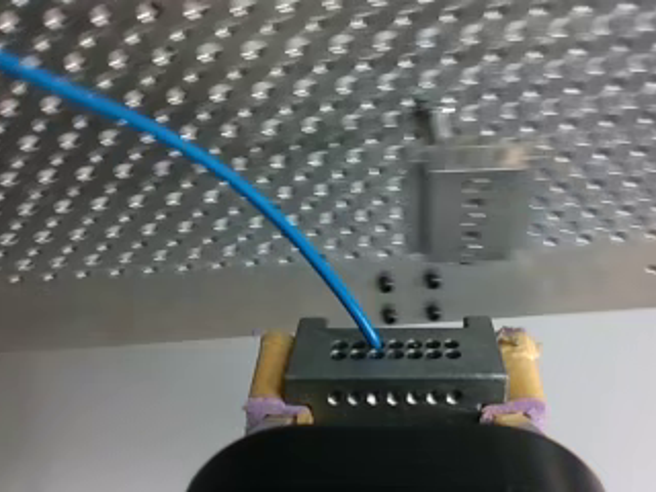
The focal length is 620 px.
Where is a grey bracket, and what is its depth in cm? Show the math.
Location: (425, 380)
Edges: (288, 371), (503, 371)
Size in the image = 503 − 288 = 215 px
Physical size ≈ 3.8 cm
Distance = focal length × physical size / size in the image = 620 × 3.8 / 215 = 11.0 cm
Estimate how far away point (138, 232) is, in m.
0.346
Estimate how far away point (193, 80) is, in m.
0.286
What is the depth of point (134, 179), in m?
0.321
